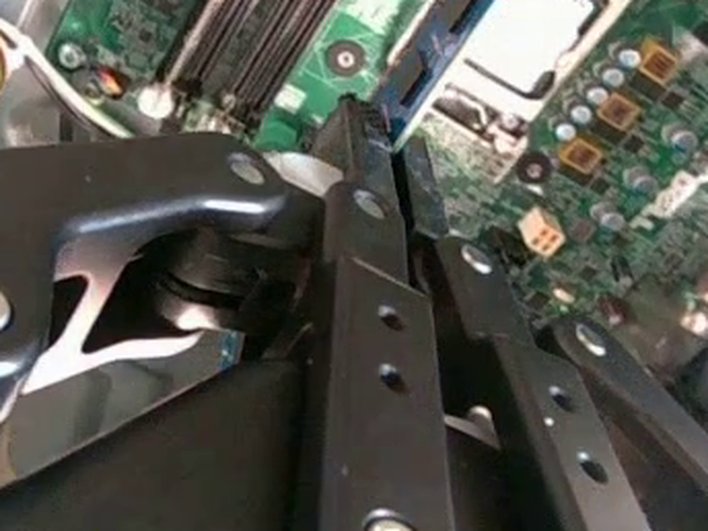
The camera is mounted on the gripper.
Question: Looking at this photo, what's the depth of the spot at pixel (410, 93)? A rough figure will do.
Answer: Depth: 17 centimeters.

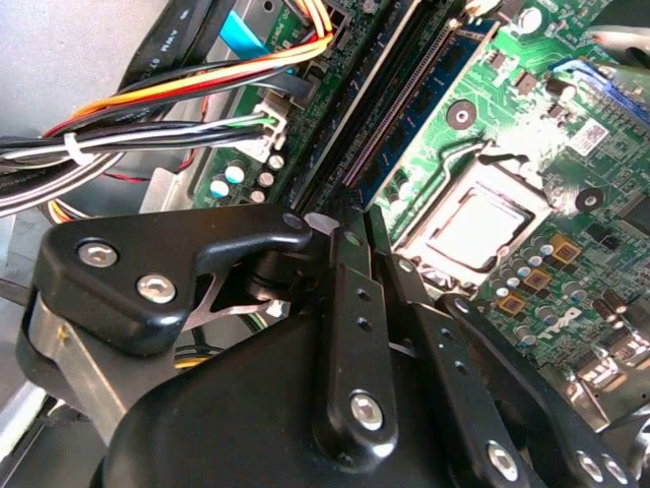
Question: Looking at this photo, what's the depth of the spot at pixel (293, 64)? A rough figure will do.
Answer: Depth: 12 centimeters.

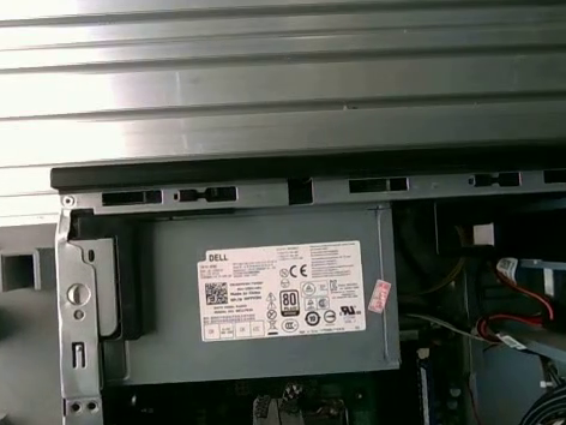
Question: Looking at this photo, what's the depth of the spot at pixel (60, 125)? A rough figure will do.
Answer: Depth: 37 centimeters.

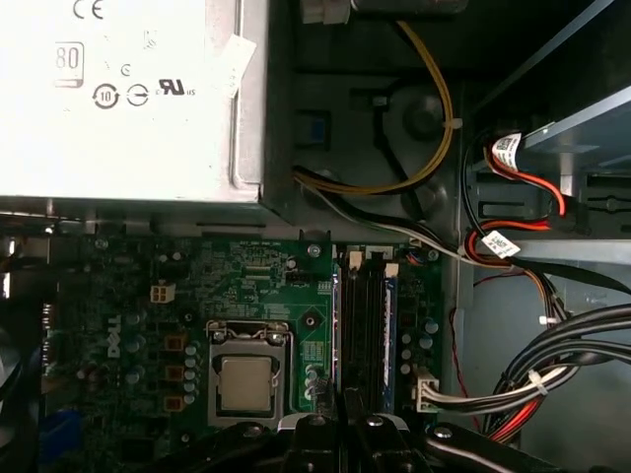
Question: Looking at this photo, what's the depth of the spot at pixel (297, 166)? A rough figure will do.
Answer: Depth: 23 centimeters.

